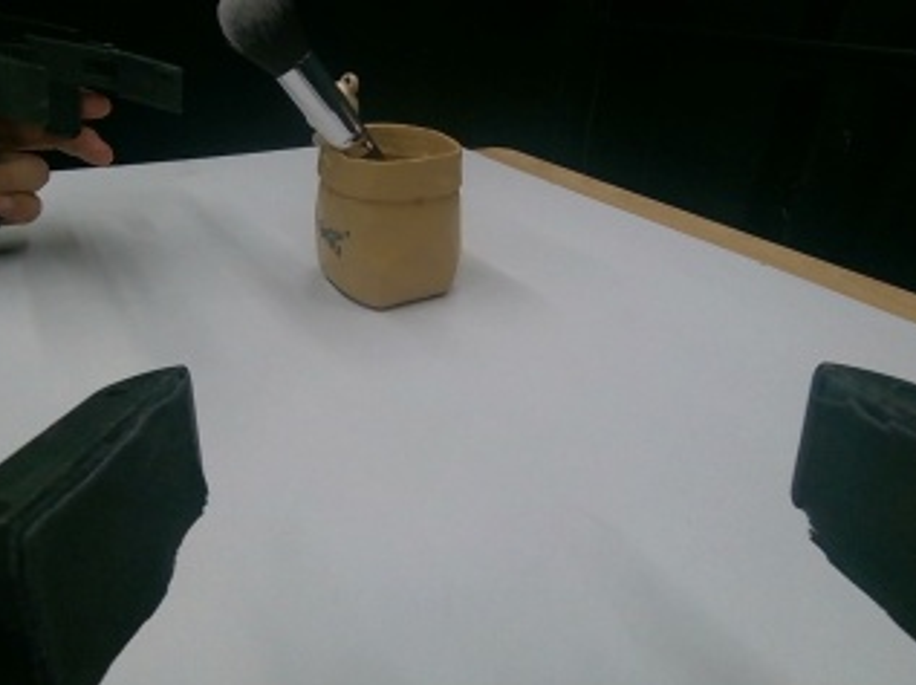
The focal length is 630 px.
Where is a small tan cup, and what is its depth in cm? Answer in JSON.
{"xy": [391, 197], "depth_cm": 29.7}
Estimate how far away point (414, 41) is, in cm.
124.0
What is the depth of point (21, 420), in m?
0.233
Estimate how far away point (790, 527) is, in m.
0.208
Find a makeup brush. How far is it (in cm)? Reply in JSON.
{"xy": [252, 39], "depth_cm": 26.1}
